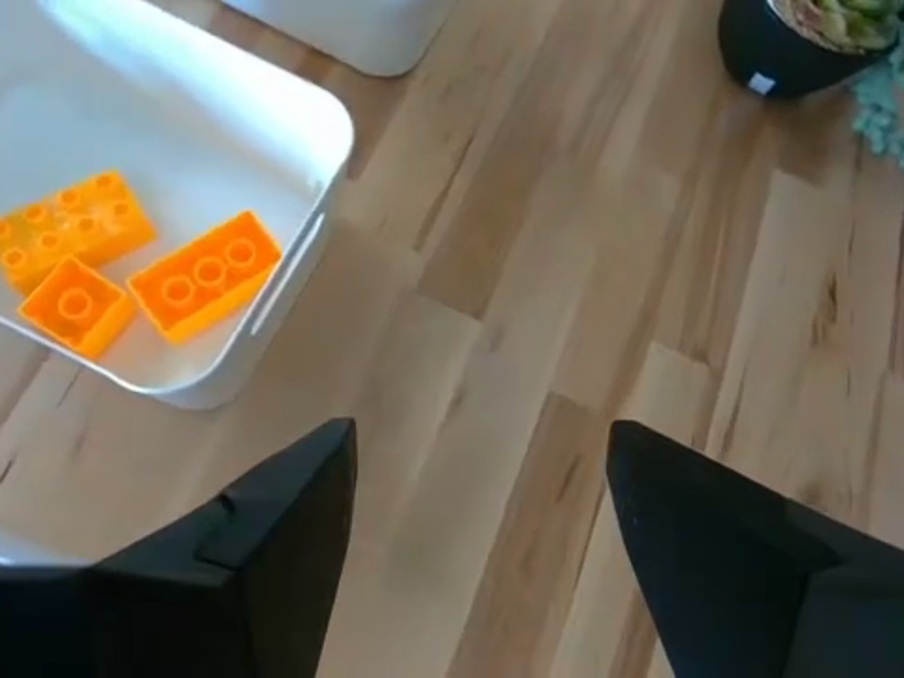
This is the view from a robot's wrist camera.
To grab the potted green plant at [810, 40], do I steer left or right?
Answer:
right
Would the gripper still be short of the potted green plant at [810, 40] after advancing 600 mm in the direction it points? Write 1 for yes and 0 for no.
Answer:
0
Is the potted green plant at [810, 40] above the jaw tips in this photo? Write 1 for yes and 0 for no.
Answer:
1
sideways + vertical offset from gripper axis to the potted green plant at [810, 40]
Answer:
191 mm right, 99 mm up
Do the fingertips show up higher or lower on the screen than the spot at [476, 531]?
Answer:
higher
